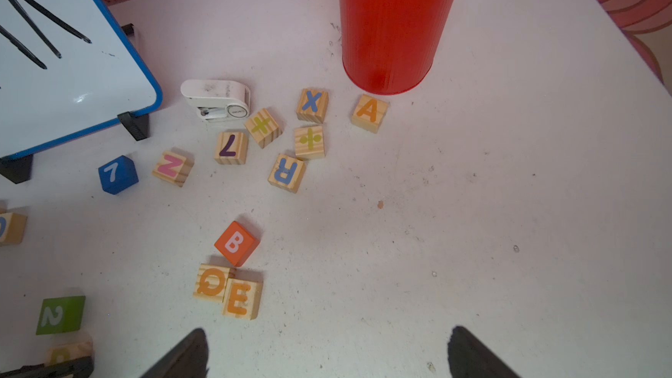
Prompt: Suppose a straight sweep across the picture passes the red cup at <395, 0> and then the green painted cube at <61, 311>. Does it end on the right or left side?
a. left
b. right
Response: a. left

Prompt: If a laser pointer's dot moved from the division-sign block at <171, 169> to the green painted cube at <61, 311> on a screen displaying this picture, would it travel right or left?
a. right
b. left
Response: b. left

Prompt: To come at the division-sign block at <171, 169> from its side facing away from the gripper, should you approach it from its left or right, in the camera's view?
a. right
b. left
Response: b. left

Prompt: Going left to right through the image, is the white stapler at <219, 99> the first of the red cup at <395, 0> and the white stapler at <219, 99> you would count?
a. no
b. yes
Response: b. yes

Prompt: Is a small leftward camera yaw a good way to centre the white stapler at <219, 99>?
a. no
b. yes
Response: b. yes

